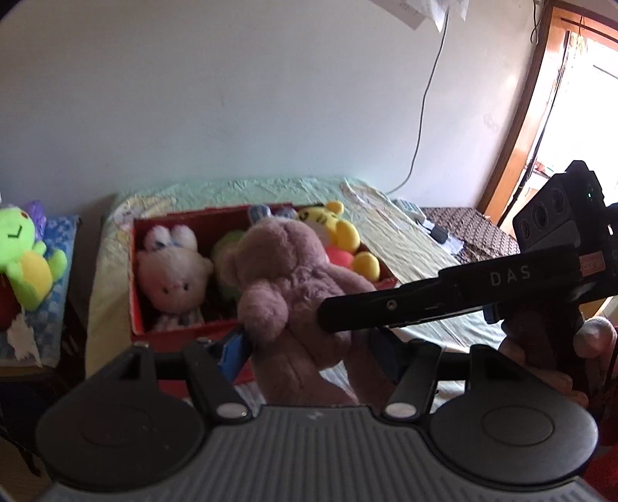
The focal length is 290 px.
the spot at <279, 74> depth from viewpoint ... 63 cm
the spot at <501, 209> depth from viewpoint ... 154 cm
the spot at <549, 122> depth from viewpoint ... 128 cm
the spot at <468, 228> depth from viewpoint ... 121 cm
